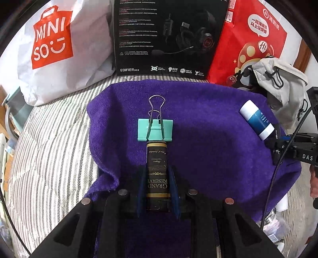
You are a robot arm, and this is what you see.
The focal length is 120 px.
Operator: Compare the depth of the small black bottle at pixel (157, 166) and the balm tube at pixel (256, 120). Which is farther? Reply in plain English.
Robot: The balm tube is the more distant one.
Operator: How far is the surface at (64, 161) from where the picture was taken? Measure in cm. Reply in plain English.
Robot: That's 12.7 cm.
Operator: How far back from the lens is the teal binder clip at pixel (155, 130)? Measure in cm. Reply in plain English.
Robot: It's 14.3 cm away.
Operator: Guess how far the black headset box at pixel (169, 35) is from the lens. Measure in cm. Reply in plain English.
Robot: Its depth is about 16.7 cm.
